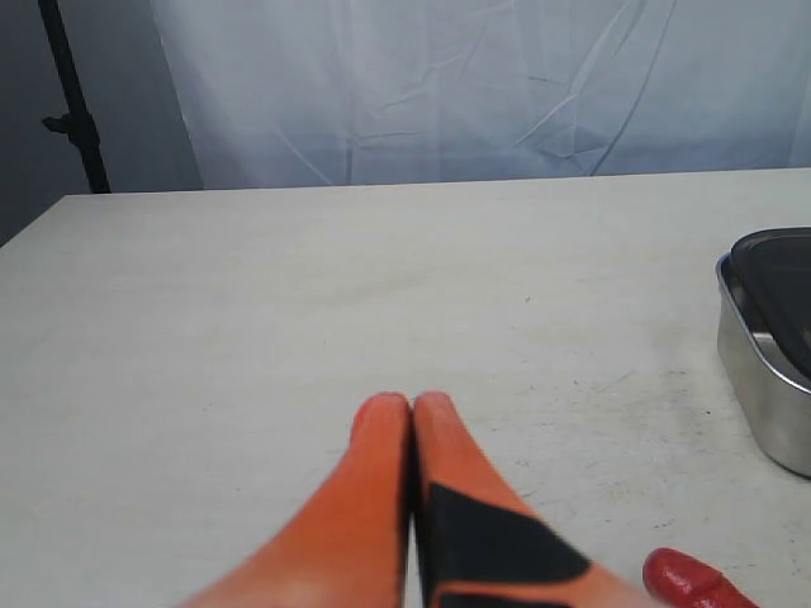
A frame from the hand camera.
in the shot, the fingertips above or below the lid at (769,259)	below
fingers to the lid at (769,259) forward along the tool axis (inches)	9.6
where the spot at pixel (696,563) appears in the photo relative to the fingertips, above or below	below
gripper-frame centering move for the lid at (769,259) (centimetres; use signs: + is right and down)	21.0, 4.7
